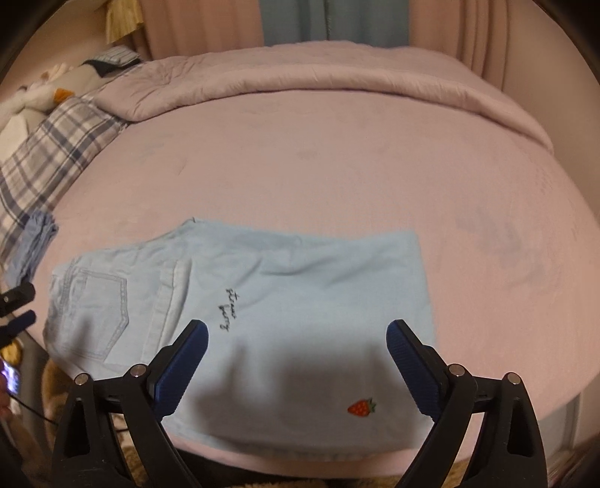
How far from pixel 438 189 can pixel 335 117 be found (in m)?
0.252

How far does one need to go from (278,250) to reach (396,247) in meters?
0.095

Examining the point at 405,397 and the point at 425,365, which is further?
the point at 405,397

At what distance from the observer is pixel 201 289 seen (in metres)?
0.185

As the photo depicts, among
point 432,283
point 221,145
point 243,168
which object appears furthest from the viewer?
point 221,145

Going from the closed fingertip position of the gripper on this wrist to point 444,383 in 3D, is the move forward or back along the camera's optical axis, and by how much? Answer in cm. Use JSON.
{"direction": "back", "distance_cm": 6.9}

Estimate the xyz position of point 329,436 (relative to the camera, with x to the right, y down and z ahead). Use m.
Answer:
(0.021, 0.122, 0.124)

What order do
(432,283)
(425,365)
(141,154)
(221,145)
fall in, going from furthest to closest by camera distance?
(141,154) > (221,145) > (432,283) > (425,365)

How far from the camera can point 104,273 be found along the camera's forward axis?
0.665 feet

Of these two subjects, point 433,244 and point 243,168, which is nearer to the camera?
point 433,244

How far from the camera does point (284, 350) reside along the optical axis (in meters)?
0.163

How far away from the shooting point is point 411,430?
118mm

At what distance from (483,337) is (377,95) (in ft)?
1.902

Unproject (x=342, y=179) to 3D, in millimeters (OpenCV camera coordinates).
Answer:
(54, -97, 273)

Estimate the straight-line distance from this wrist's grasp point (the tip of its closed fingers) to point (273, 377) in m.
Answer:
0.059

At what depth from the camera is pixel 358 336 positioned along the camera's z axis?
0.543ft

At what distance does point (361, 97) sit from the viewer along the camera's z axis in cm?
45.3

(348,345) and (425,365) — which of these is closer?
(425,365)

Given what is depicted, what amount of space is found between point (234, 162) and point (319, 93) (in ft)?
1.135

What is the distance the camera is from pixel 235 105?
1.618 feet

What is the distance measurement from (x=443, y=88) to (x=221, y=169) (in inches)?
23.46

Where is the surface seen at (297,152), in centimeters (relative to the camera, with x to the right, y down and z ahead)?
(-0.3, -15.3, 31.7)

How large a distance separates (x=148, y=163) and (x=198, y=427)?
46.6cm

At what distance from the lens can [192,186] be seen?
0.299 meters

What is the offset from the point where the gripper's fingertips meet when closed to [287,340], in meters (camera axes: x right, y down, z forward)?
(-0.010, 0.025, 0.037)

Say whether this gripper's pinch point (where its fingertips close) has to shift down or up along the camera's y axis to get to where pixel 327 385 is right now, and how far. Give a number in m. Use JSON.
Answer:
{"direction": "down", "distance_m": 0.054}

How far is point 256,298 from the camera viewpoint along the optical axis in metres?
0.181
